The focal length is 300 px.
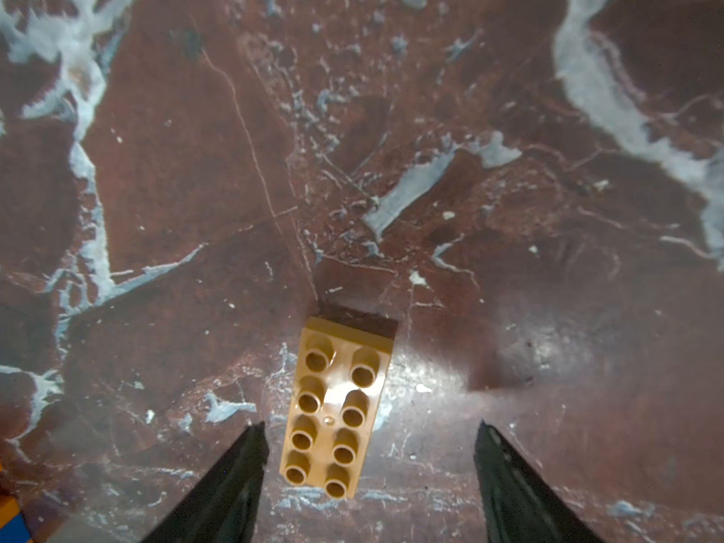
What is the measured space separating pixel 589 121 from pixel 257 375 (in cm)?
13.9

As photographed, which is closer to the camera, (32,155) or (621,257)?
(621,257)

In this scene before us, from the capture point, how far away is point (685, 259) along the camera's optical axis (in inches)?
3.46

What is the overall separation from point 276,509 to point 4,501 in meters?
0.162

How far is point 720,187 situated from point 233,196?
14.6 centimetres

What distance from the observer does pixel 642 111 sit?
0.263 ft

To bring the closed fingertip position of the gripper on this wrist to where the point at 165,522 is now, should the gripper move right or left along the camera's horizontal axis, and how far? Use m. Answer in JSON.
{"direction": "left", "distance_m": 0.042}

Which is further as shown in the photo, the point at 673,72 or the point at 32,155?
the point at 32,155

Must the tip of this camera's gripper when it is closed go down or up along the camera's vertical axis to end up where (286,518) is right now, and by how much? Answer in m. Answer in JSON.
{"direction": "down", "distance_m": 0.059}

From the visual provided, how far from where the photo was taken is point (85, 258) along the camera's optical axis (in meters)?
0.125

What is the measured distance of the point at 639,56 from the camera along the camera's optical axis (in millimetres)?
77

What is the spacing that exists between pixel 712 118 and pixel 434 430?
12.2 centimetres

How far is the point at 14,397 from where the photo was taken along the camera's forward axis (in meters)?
0.155

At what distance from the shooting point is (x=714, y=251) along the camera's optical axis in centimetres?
8.6

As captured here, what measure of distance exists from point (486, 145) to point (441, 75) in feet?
0.074

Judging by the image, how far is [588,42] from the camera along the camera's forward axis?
0.078 meters

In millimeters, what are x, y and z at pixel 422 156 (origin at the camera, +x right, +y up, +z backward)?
(19, 33, -93)

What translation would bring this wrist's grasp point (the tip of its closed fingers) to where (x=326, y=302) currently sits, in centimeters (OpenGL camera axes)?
(-1.6, 3.9, -1.6)

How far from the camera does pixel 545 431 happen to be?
11.1 centimetres

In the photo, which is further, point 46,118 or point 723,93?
point 46,118

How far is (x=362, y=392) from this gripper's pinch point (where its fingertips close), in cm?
1.6

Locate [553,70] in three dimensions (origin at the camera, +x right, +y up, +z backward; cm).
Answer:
(5.2, 5.1, -8.1)

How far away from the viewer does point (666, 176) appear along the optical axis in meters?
0.083

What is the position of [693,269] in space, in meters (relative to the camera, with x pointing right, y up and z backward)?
(0.098, 0.001, -0.088)
